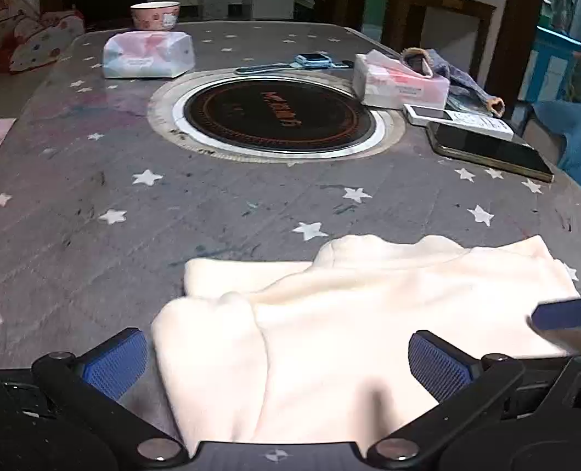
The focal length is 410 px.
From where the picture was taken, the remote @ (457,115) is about 0.492 meters away.
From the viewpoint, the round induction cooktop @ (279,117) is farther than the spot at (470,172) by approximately 0.063 meters.
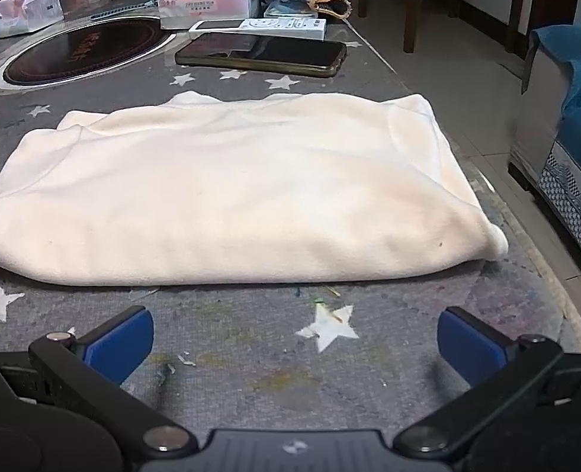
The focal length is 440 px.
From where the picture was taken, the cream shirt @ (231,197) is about 0.209 meters away.
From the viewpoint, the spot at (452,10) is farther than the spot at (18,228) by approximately 2.537 meters.
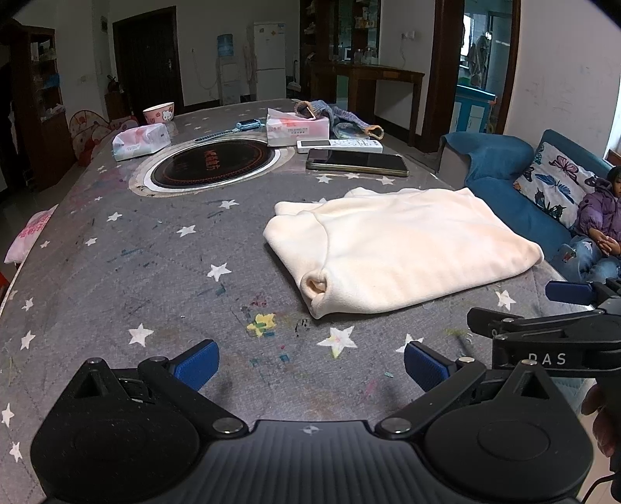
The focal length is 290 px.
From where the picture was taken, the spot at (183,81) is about 3.455 meters away.
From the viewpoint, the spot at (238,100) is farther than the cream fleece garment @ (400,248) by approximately 3.724 meters.
